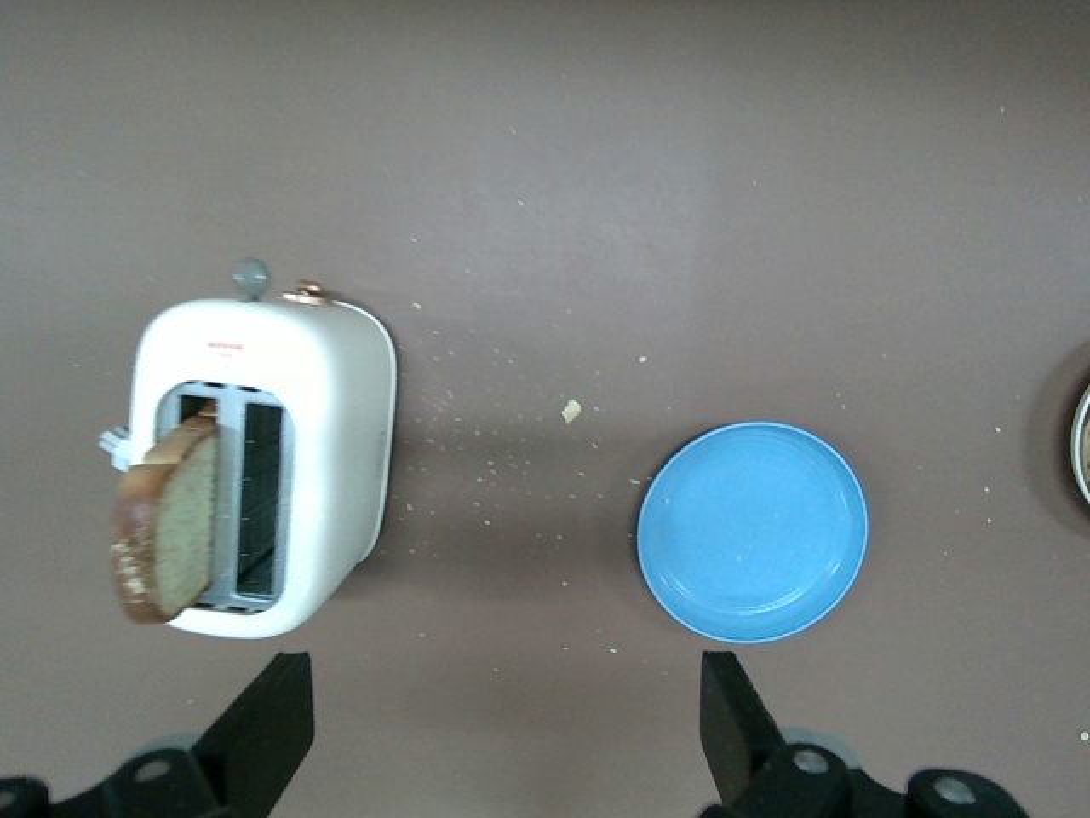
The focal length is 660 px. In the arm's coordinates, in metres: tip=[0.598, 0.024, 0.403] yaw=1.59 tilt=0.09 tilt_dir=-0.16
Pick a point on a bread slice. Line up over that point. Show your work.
Bread slice: pixel (164, 510)
Going straight down, the gripper lands at: (547, 402)
Error right in the image ≈ -0.205 m
Error up in the image ≈ -0.021 m
Image right, in the arm's axes = (cos(yaw), sin(yaw)) = (cos(1.59), sin(1.59)) = (-0.019, 1.000)
Image up, in the arm's axes = (-sin(yaw), cos(yaw)) = (-1.000, -0.019)
Move = error right * image right + error up * image up = -0.205 * (-0.019, 1.000) + (-0.021) * (-1.000, -0.019) = (0.025, -0.205) m
Target = tip + move = (0.598, 0.024) + (0.025, -0.205) = (0.623, -0.181) m
Length of the move = sqrt(0.025^2 + (-0.205)^2) = 0.207 m
Lined up already (within 0.02 m)? 0.207 >= 0.02, so no
